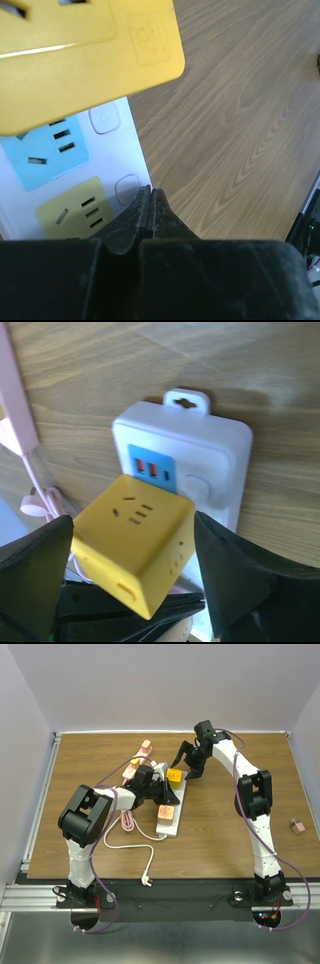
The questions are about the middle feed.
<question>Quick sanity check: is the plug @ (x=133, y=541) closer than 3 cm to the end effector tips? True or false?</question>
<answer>true</answer>
